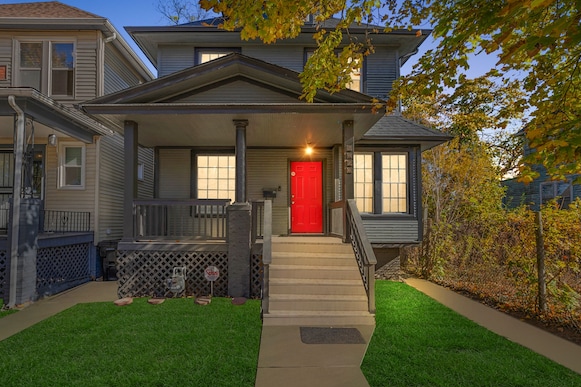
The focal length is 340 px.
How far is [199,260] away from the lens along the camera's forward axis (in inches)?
300

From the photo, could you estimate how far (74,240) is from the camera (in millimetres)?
8798

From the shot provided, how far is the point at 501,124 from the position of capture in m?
5.55

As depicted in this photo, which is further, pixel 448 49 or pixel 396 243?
pixel 396 243

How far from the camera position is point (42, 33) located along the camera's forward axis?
409 inches

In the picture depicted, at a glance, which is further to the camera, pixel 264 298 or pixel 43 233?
pixel 43 233

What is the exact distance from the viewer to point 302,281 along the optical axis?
6.61 m

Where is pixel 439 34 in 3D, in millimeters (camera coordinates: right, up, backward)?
(1926, 2058, -4552)

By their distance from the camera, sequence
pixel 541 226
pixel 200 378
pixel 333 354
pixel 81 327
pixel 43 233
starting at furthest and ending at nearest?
pixel 43 233
pixel 541 226
pixel 81 327
pixel 333 354
pixel 200 378

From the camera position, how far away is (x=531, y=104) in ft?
15.7

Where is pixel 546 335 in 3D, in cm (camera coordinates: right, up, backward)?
(393, -219, -540)

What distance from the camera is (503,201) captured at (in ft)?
76.1

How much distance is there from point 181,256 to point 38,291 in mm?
3220

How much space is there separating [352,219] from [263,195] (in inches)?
144

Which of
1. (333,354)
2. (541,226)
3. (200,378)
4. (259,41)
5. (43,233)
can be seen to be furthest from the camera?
(259,41)

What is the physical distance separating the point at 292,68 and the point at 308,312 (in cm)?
758

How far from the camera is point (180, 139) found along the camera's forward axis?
31.6 feet

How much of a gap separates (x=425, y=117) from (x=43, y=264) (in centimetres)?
1575

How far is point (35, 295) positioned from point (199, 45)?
26.2 ft

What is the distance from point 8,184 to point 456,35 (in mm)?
11834

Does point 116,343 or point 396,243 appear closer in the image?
point 116,343

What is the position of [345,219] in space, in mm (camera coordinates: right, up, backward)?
(1218, -583, -7707)

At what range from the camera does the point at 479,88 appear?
1528 cm
